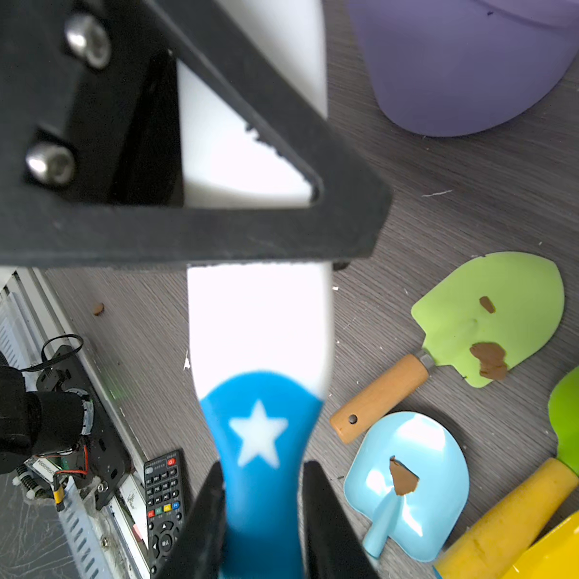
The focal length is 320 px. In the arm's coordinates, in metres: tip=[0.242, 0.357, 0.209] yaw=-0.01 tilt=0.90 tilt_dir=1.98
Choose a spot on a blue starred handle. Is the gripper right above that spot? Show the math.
Blue starred handle: pixel (261, 411)
Spot straight below the gripper: (379, 439)
Offset right in the image ≈ 0.012 m (measured in the arm's xy plane; from this camera angle, the point appears left of the landing spot)
Offset up in the image ≈ 0.016 m
Image right, in the arm's axes = (cos(yaw), sin(yaw)) = (cos(-0.01), sin(-0.01)) = (1.000, -0.010)
Image up, in the arm's axes = (-sin(yaw), cos(yaw)) = (0.010, 1.000)
Move = offset right × image right + offset up × image up = 0.012 × (1.000, -0.010) + 0.016 × (0.010, 1.000) = (0.012, 0.016) m
New position = tip + move = (0.242, 0.357) + (0.012, 0.016) = (0.254, 0.373) m
Distance to move = √(0.012² + 0.016²) = 0.02000 m
Lined up (within 0.02 m)? 0.02000 ≥ 0.02, so no
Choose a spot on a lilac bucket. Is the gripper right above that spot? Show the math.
Lilac bucket: pixel (463, 61)
Spot straight below the gripper: (379, 439)
Offset right in the image ≈ 0.088 m
Offset up in the image ≈ 0.219 m
Image right, in the arm's axes = (cos(yaw), sin(yaw)) = (cos(-0.01), sin(-0.01)) = (1.000, -0.010)
Image up, in the arm's axes = (-sin(yaw), cos(yaw)) = (0.010, 1.000)
Move = offset right × image right + offset up × image up = 0.088 × (1.000, -0.010) + 0.219 × (0.010, 1.000) = (0.090, 0.218) m
New position = tip + move = (0.242, 0.357) + (0.090, 0.218) = (0.332, 0.575) m
Distance to move = √(0.090² + 0.218²) = 0.236 m
Lined up (within 0.02 m)? 0.236 ≥ 0.02, so no
